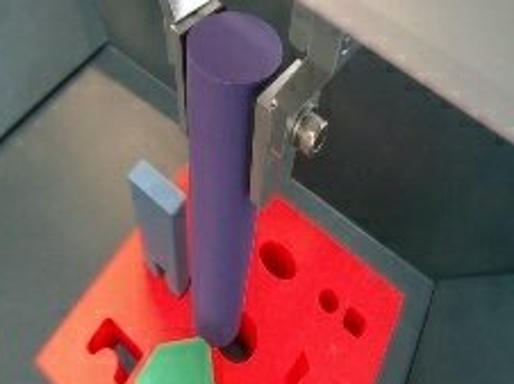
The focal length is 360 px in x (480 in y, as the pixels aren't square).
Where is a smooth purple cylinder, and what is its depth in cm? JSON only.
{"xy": [230, 55], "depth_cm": 11.6}
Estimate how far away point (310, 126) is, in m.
0.110
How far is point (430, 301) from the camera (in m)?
0.378
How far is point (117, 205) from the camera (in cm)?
41.0
